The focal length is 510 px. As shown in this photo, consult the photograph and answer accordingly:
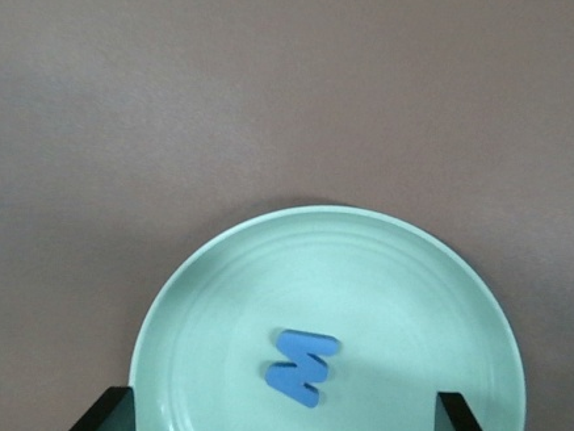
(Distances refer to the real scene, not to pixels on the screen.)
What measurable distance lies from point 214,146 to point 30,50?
0.115 m

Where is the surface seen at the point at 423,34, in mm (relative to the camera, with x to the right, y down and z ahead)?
(73, -96, 268)

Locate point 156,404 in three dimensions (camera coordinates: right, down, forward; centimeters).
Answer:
(-6.9, 10.0, 27.2)

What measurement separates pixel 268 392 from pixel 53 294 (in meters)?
0.133

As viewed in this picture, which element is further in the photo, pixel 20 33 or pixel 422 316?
pixel 20 33

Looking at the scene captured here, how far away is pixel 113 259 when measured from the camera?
0.289m

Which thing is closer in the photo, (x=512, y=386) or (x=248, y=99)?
(x=512, y=386)

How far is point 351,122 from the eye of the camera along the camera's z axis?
0.274m

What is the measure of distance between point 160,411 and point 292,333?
0.267 ft

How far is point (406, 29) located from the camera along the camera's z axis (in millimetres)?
269

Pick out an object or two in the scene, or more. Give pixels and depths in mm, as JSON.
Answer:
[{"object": "blue letter", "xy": [301, 365], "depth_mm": 272}]

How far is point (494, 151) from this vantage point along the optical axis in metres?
0.267

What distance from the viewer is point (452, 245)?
27.1 centimetres

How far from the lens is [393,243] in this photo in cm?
25.9

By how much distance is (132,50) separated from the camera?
284 mm

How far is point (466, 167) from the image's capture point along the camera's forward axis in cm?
26.9

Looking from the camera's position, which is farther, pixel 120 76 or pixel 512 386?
pixel 120 76
